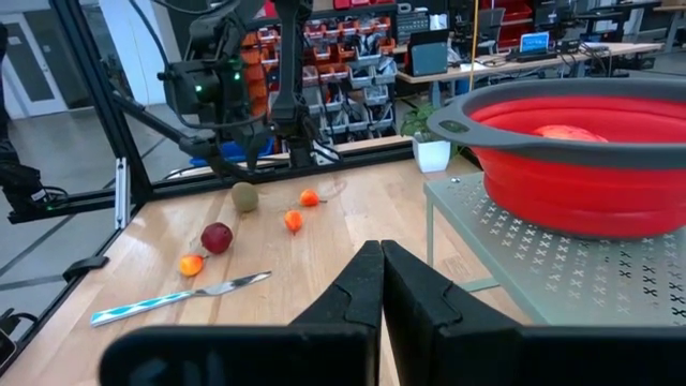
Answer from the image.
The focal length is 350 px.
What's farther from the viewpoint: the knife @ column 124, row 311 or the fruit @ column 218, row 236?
The fruit is further.
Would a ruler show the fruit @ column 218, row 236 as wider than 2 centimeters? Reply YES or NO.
YES
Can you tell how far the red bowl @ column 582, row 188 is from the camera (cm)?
About 20.6 centimeters from the camera.
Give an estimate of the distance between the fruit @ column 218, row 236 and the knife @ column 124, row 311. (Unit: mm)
About 157 millimeters, straight-line.
